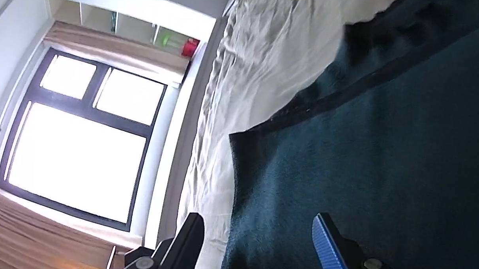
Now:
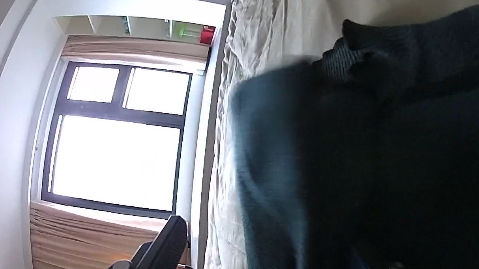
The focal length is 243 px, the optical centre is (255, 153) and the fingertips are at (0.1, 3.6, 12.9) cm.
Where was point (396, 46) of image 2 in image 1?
out of view
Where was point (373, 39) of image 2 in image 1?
out of view
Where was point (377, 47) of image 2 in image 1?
out of view
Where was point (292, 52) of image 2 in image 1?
[326, 26]
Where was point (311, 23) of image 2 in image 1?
out of view
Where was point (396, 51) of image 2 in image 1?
out of view
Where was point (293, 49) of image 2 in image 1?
[326, 23]
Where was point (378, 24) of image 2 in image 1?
out of view
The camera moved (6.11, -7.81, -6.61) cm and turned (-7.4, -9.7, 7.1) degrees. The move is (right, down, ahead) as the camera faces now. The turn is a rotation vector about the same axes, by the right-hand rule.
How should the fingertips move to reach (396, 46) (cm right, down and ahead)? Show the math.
Same point in image 1: out of view, so can't triangulate
Estimated depth ~ 11.2 cm
Right of the camera ~ 8.1 cm
Down from the camera ~ -6.2 cm
From the fingertips = (right, down, depth) - fingertips = (8.1, -6.2, 11.2) - (0.1, 3.6, 12.9) = (8.0, -9.8, -1.7) cm
Between the fingers? no
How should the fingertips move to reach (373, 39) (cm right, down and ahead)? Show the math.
Same point in image 1: out of view, so can't triangulate
Estimated depth ~ 12.6 cm
Right of the camera ~ 7.4 cm
Down from the camera ~ -7.2 cm
From the fingertips = (right, down, depth) - fingertips = (7.4, -7.2, 12.6) - (0.1, 3.6, 12.9) = (7.3, -10.8, -0.3) cm
Between the fingers? no
